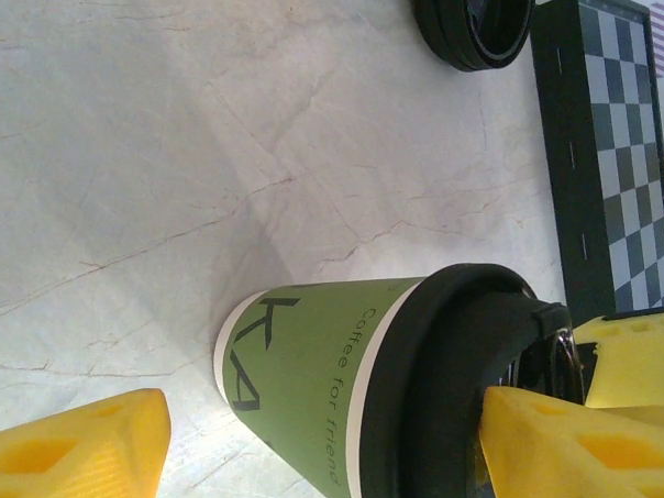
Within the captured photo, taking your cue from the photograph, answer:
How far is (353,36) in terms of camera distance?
0.25 meters

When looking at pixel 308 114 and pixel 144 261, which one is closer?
pixel 144 261

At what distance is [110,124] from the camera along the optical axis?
164mm

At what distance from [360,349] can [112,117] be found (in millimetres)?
131

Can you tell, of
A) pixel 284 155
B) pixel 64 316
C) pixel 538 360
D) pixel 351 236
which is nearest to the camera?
pixel 538 360

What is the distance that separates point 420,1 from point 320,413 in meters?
0.26

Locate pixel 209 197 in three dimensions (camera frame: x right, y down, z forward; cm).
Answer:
(-5.4, -2.3, 18.9)

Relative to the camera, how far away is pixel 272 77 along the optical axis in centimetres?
21.1

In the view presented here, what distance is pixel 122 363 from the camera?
0.536 feet

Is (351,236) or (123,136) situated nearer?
(123,136)

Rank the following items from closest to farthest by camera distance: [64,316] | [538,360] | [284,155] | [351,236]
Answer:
[538,360] → [64,316] → [284,155] → [351,236]

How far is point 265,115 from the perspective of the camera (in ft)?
0.68

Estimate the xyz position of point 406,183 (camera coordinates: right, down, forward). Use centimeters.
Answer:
(4.6, -4.1, 27.1)

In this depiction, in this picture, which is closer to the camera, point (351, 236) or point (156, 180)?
point (156, 180)

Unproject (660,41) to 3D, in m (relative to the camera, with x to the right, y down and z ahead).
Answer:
(0.393, -0.249, 0.524)

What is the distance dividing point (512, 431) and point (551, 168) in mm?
368

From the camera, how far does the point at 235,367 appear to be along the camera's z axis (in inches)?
6.44

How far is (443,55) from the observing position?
283 millimetres

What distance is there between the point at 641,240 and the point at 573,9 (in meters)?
0.22

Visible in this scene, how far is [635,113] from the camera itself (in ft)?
1.39

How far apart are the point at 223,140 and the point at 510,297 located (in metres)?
0.14

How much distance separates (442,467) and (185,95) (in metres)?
0.17

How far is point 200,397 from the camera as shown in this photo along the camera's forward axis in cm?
18.2
